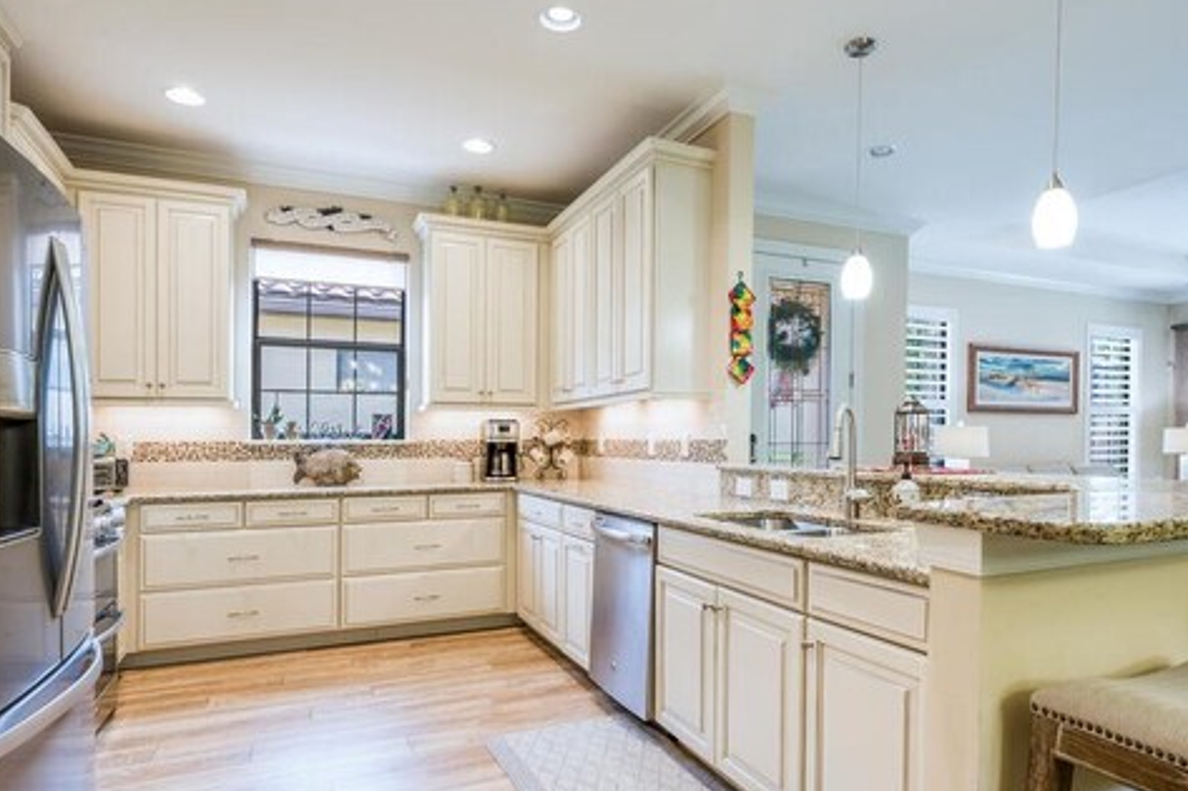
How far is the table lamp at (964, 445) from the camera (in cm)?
436.7
